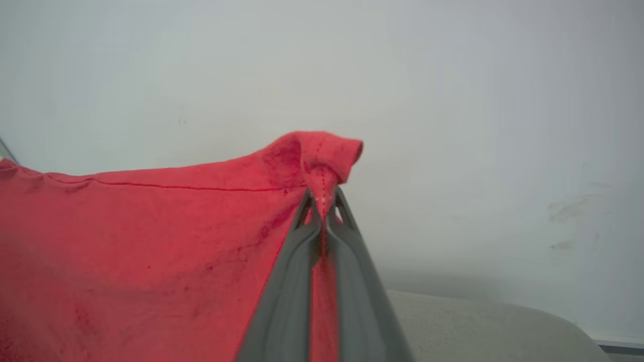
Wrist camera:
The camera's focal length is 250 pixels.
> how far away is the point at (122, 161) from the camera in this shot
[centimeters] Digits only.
57.1
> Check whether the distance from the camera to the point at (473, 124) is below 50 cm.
yep
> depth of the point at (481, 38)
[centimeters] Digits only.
34.7
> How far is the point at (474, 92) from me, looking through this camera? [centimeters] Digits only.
38.0
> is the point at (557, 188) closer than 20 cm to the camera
nope
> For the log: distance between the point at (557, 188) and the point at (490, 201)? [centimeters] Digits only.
11.1
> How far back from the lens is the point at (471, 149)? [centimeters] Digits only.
41.8
